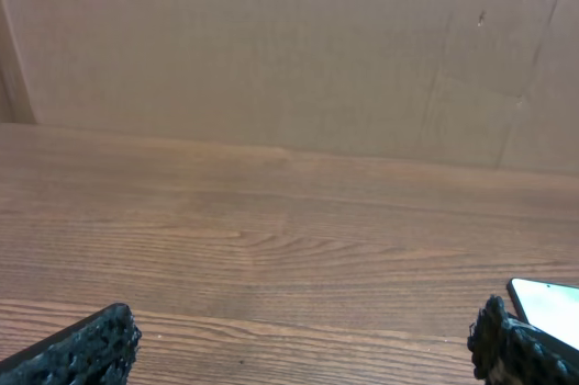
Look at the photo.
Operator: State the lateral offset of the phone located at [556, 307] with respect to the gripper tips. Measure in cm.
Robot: 22.6 right
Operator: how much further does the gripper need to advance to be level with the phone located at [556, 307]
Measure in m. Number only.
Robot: 0.178
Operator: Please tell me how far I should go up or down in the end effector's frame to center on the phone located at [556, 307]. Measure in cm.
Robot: 16.2 down
